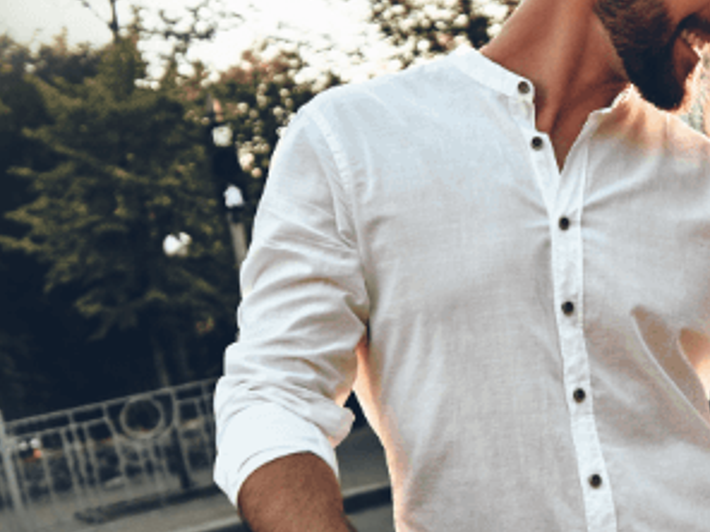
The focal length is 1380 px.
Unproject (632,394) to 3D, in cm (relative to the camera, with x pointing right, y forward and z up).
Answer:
(34, 168, -16)

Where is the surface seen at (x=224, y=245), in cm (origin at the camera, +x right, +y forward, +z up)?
(-204, 2263, 32)

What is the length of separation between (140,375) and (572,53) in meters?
33.7

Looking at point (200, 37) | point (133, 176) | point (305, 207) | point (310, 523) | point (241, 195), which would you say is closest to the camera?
point (310, 523)

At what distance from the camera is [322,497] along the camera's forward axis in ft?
4.81

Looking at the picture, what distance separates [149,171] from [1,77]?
647 inches

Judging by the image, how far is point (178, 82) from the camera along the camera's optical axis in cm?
2179

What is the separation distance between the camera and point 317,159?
174 cm

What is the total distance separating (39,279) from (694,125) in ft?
106

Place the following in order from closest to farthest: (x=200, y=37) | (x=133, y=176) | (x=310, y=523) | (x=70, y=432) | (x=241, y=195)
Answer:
(x=310, y=523) → (x=70, y=432) → (x=241, y=195) → (x=133, y=176) → (x=200, y=37)

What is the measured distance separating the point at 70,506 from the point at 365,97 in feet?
39.9

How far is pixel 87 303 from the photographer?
68.4 ft

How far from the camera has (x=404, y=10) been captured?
19467 mm

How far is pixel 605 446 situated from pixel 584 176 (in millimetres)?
350

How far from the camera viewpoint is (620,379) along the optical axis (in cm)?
168

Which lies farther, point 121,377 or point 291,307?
point 121,377

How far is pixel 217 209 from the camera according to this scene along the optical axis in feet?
69.2

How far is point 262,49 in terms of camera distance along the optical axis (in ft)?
67.2

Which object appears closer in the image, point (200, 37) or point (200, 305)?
point (200, 305)

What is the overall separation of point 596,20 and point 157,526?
11.6m

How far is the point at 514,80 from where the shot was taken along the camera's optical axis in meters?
1.82

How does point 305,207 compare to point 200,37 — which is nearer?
point 305,207

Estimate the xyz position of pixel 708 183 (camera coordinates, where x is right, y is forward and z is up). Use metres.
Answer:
(0.48, 1.84, 0.11)
